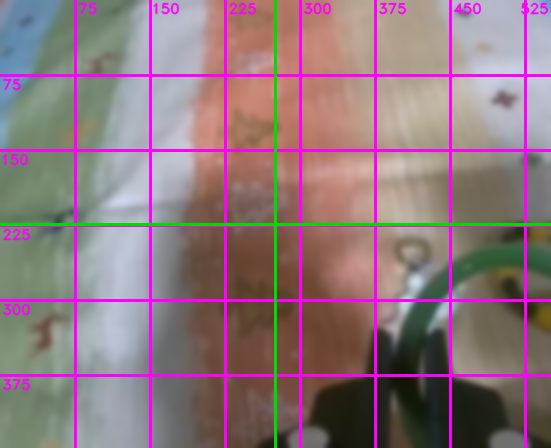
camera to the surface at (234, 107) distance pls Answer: 36.0 centimetres.
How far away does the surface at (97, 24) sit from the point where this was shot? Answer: 45.2 centimetres.
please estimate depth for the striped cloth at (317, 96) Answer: 35.7 centimetres.
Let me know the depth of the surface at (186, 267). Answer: 29.5 centimetres.
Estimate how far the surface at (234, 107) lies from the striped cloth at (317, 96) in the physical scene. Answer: 6.1 centimetres.
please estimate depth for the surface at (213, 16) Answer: 42.6 centimetres.
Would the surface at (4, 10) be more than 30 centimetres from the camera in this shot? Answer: Yep.
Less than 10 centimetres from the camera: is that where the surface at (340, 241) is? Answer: Nope.
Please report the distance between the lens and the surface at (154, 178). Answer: 33.4 centimetres.
